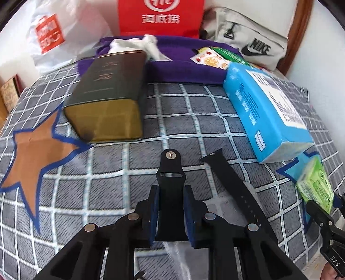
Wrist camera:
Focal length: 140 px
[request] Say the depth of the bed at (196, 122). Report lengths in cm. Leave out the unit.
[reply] 18.1
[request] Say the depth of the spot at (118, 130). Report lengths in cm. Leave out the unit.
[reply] 14.0
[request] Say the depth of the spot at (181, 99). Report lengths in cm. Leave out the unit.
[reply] 20.5
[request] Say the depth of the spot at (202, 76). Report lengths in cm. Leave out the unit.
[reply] 22.0
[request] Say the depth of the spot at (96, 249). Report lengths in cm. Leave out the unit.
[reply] 4.7
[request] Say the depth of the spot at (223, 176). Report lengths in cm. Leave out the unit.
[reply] 14.0
